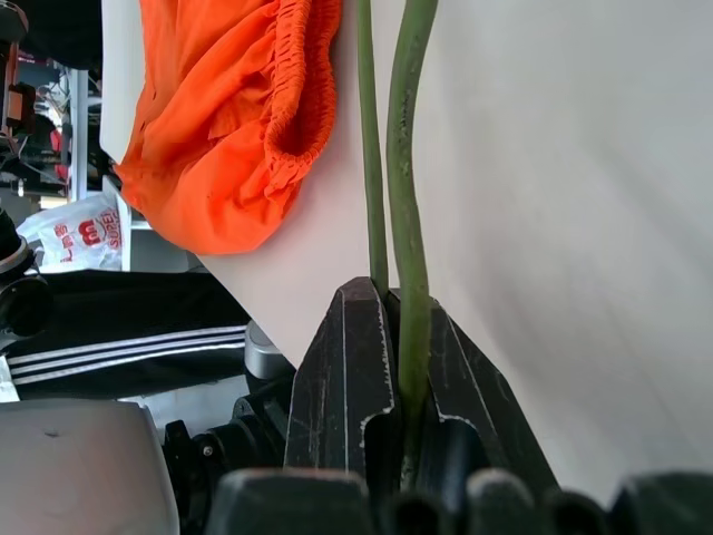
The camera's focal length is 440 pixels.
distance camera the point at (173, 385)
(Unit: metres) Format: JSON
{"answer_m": 0.872}
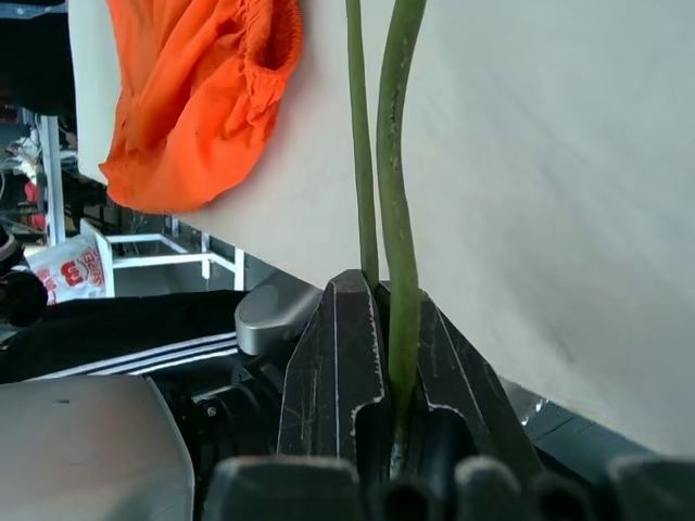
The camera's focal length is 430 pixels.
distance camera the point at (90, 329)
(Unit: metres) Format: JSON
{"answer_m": 0.794}
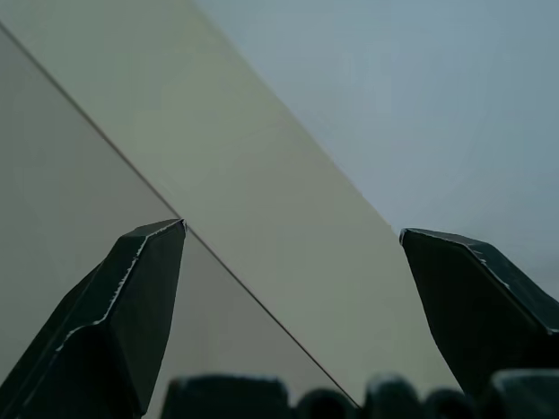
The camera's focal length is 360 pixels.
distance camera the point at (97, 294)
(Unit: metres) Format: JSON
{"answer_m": 0.059}
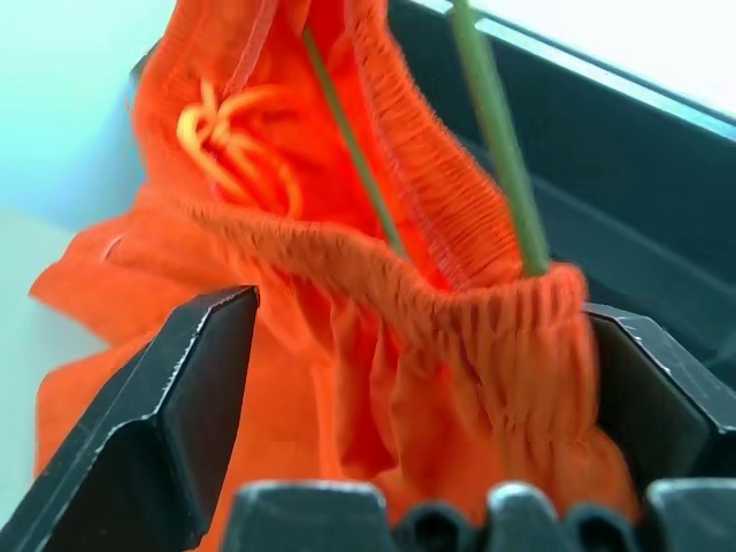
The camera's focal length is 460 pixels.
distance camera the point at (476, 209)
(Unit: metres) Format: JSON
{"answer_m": 0.099}
